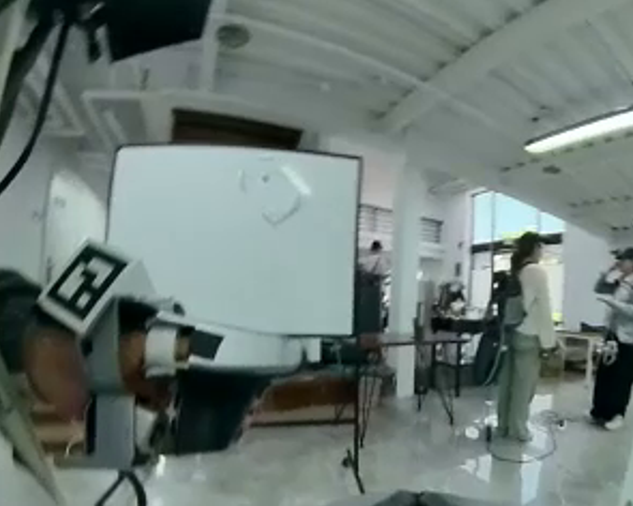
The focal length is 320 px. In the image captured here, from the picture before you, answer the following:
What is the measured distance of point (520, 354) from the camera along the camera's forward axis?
1.794 meters

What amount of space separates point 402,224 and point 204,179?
2.204 m

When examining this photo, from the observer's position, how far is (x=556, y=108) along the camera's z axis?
238.0cm

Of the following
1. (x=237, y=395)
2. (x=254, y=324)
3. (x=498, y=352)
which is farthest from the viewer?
(x=498, y=352)

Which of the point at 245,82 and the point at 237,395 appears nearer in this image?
the point at 237,395

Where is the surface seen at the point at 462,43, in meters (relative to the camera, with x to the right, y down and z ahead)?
(0.929, -1.575, 2.095)

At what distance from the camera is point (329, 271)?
1.531 m

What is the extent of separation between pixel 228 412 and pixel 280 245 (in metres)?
1.324

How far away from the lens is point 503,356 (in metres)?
1.907

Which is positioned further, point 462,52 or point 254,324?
point 462,52

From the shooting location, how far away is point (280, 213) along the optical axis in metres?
1.551

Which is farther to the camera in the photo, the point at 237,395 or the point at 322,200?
the point at 322,200

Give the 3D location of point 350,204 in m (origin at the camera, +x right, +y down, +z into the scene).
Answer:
(0.157, -0.232, 1.580)

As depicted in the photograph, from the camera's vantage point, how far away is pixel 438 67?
2.416 meters

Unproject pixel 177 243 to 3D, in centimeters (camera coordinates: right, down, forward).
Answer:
(-61.9, -5.6, 149.8)

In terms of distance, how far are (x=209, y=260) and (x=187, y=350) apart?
1339 millimetres

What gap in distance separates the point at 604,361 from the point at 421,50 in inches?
114.57

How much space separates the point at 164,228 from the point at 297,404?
6.152 feet

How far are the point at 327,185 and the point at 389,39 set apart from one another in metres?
1.487

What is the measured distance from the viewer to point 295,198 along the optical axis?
156.5 cm

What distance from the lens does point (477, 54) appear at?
2017mm

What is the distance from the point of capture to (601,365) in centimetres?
189.6

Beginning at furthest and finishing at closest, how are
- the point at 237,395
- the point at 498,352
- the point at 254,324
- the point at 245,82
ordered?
the point at 245,82
the point at 498,352
the point at 254,324
the point at 237,395
